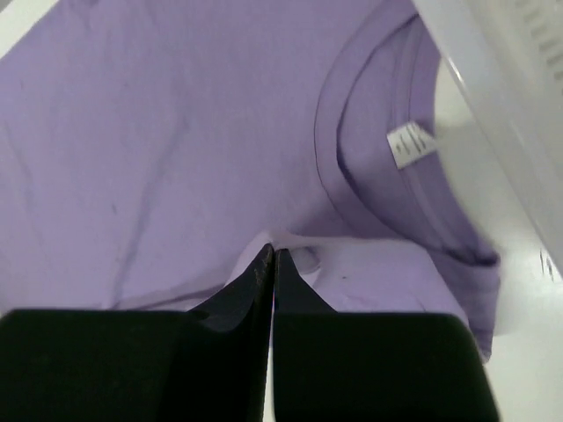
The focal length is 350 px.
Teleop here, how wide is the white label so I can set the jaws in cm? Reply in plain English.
I'd estimate 2.6 cm.
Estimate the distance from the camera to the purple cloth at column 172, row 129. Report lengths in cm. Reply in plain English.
That's 30.8 cm.
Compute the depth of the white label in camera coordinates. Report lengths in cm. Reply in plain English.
Depth: 23.9 cm.
